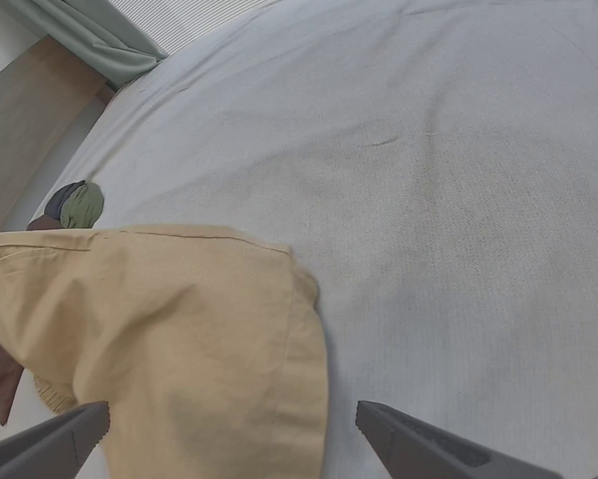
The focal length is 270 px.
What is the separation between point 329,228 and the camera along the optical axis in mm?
199

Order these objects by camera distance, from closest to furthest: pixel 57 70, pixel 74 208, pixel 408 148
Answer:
pixel 408 148, pixel 74 208, pixel 57 70

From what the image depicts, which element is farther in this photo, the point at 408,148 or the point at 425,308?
the point at 408,148

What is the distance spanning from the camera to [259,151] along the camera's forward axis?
282 millimetres

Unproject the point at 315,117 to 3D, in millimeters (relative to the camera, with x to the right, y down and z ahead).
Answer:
(21, -128, 278)

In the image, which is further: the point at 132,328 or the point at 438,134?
the point at 438,134

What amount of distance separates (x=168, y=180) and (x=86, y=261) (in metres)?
0.190

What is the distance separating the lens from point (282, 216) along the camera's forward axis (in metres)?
0.222

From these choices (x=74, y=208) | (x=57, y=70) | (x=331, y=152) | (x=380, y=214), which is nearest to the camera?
(x=380, y=214)

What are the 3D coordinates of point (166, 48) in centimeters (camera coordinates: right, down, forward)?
(-57.0, -93.9, 103.3)

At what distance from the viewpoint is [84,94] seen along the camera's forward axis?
35.23 inches

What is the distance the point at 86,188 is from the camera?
43.5 cm

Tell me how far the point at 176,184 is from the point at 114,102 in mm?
1013

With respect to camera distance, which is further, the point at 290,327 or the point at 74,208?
the point at 74,208

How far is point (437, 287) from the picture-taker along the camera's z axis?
150 mm

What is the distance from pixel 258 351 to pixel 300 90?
1.035 ft

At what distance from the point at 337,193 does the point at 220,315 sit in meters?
0.132

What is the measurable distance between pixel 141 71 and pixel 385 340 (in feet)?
4.412

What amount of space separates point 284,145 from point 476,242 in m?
0.193

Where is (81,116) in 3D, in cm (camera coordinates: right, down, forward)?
(-93.2, -59.7, 89.7)

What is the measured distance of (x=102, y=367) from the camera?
0.121m

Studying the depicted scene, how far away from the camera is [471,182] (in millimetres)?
175

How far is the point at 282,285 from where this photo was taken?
0.492 feet
